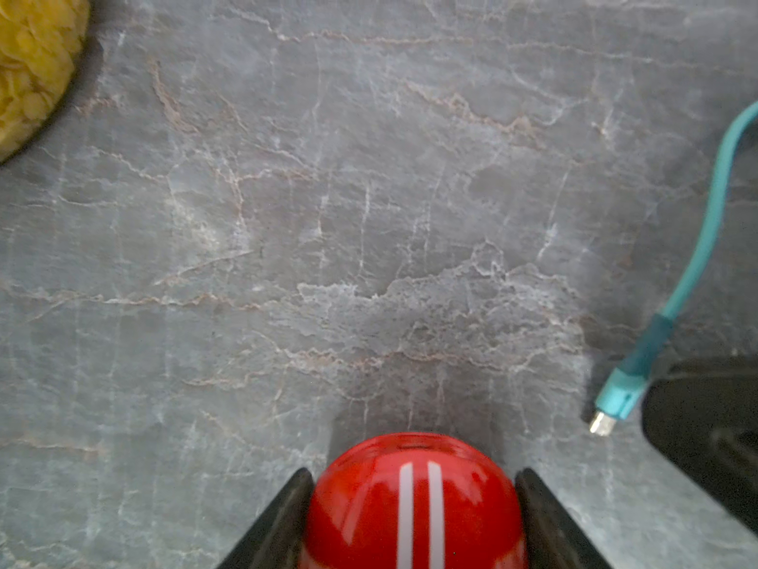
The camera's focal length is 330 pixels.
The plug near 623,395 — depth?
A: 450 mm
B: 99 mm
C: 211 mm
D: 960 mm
B: 99 mm
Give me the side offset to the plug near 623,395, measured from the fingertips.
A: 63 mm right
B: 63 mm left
A: 63 mm right
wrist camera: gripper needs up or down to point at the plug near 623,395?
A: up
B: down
A: up
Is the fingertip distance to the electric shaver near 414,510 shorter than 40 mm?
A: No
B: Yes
B: Yes
